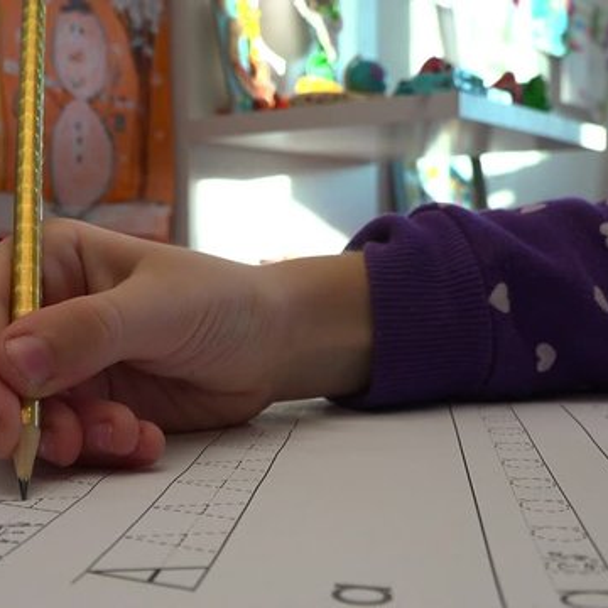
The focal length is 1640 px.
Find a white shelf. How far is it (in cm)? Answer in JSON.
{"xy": [397, 127], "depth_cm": 193.3}
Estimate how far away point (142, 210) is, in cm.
194.9
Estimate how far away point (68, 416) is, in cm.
97.3
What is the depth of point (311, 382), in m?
1.17
